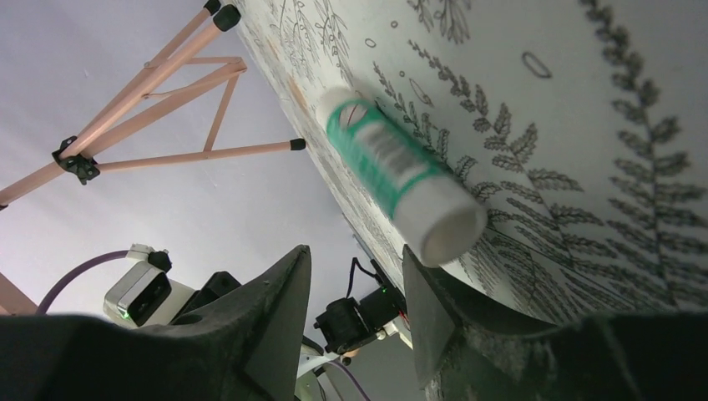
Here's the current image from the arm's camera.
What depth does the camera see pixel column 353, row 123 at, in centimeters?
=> 11.9 centimeters
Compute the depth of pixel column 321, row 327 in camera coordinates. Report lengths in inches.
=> 25.5 inches
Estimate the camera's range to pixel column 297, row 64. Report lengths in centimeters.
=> 22.4 centimeters
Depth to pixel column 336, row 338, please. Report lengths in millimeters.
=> 626 millimeters
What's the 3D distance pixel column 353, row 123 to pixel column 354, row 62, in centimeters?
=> 2.0 centimeters
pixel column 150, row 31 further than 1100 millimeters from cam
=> no
